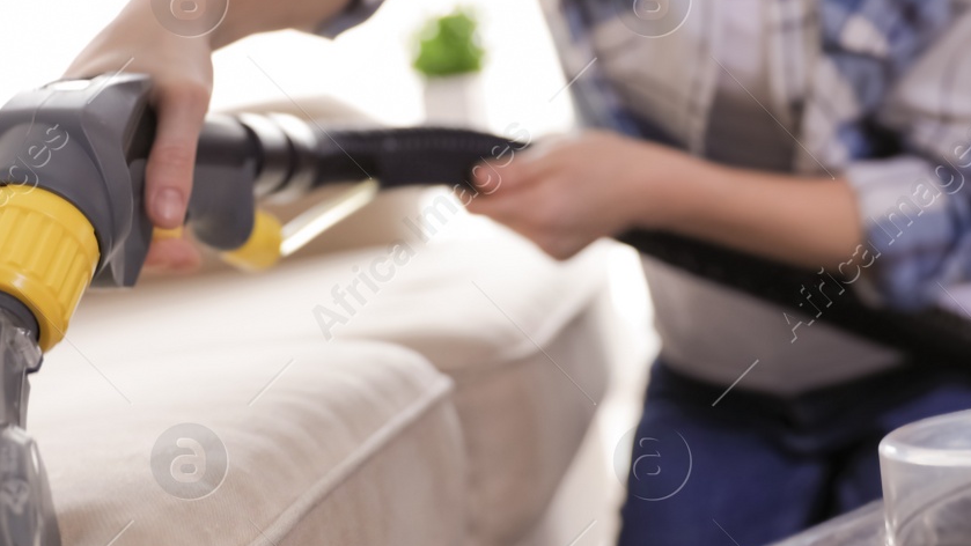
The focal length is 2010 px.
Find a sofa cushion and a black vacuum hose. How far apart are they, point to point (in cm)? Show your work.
Sofa cushion: at (429, 314), depth ~ 145.8 cm
Black vacuum hose: at (760, 274), depth ~ 135.4 cm
Difference across the image ~ 22.5 cm
Depth difference = 145.8 - 135.4 = 10.4 cm
Straight-line distance = sqrt(difference across the image**2 + depth difference**2) = sqrt(22.5**2 + 10.4**2) = 24.8 cm
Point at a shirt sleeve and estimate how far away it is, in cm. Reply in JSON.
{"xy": [964, 94], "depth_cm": 139.0}
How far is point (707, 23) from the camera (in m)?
1.409
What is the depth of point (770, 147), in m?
1.463
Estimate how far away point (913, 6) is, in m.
1.390
